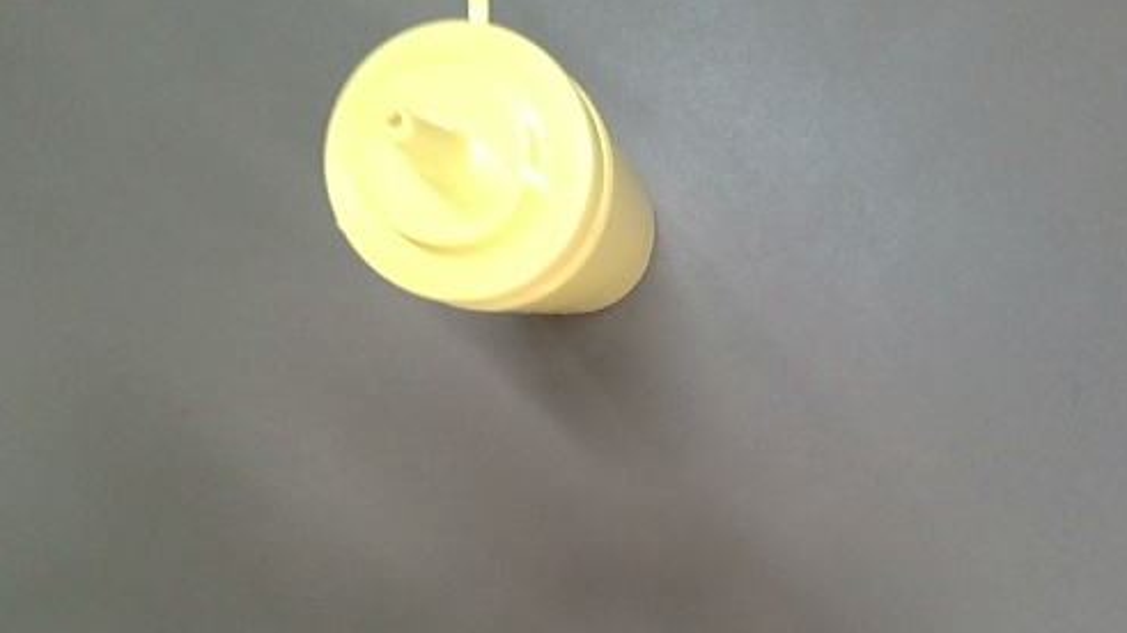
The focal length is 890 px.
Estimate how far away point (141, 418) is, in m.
0.382
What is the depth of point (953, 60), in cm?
33.4
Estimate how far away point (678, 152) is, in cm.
34.8
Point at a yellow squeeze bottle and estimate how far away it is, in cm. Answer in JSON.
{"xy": [480, 186], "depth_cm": 18.5}
